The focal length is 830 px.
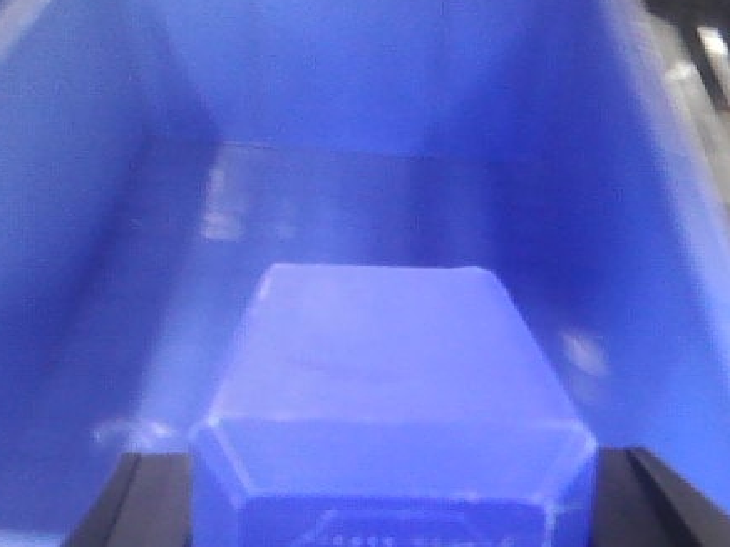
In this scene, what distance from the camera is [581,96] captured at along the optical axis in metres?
0.53

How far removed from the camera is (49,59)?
47.2cm

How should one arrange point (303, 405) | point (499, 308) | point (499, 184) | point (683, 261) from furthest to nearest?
1. point (499, 184)
2. point (683, 261)
3. point (499, 308)
4. point (303, 405)

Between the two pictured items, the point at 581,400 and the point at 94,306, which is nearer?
the point at 581,400

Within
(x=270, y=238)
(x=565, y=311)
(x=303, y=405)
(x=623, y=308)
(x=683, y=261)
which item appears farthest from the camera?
(x=270, y=238)

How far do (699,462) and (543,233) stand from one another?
27.4cm

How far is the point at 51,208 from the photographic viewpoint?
478 mm

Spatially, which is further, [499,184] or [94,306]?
[499,184]

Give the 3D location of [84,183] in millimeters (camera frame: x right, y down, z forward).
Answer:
(-175, -57, 525)

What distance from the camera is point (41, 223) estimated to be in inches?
18.36

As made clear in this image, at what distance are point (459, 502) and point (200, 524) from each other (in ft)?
0.08

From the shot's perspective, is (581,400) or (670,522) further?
(581,400)

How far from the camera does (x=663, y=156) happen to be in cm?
37.6

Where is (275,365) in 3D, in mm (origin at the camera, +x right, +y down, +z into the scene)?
(-10, 10, 91)

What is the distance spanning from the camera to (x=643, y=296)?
0.38 m

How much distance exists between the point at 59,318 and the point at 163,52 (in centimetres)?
21.1

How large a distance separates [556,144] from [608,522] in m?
0.51

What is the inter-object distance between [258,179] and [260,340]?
52.2 cm

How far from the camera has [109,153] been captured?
562 millimetres

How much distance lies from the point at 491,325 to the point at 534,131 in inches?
20.84

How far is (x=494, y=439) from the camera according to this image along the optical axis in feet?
0.26

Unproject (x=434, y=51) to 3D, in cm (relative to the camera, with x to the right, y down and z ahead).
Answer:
(4.8, -15.5, 57.7)

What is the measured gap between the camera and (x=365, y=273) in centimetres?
12.2
